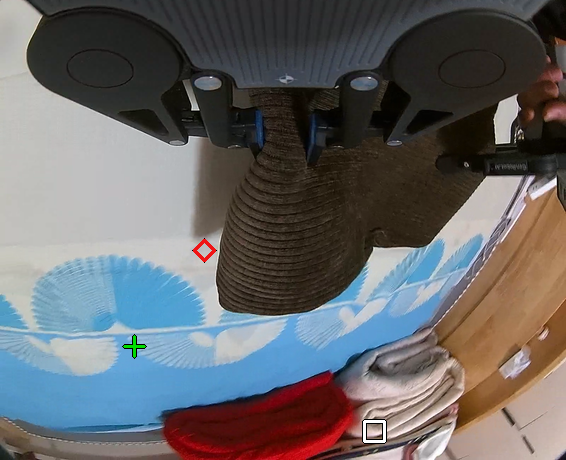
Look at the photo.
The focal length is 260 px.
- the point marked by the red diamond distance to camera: 29.8 cm
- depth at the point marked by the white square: 66.2 cm
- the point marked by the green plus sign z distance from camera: 35.0 cm
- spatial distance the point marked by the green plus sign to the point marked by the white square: 82.2 cm
